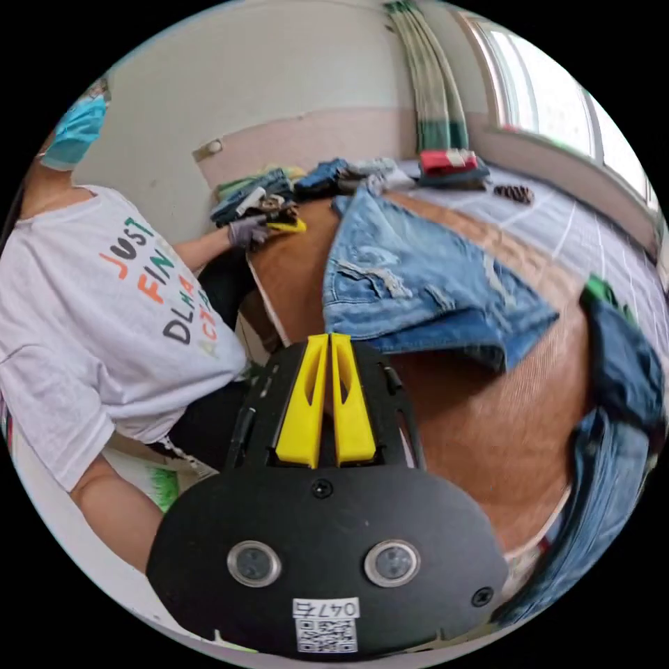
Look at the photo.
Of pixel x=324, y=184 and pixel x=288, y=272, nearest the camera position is pixel x=288, y=272.
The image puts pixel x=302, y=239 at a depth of 29.9 inches.
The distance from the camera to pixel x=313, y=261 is 25.0 inches.
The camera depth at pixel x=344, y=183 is 39.9 inches.
